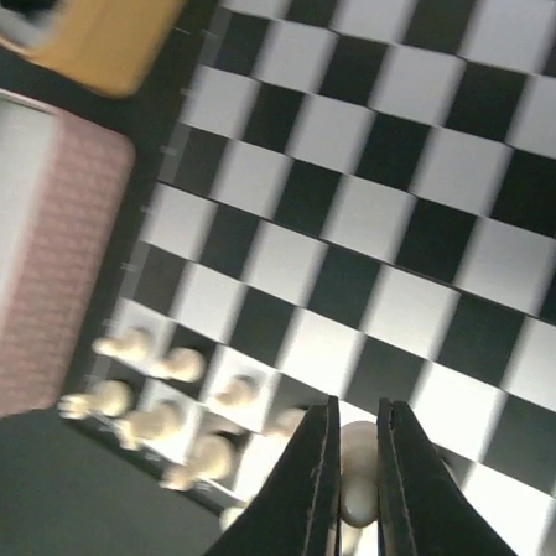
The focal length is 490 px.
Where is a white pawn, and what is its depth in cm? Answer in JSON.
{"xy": [183, 364], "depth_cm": 23.0}
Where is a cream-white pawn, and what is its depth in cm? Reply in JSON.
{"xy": [131, 346], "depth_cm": 24.2}
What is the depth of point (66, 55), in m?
0.24
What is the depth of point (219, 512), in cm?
22.9
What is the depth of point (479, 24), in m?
0.21
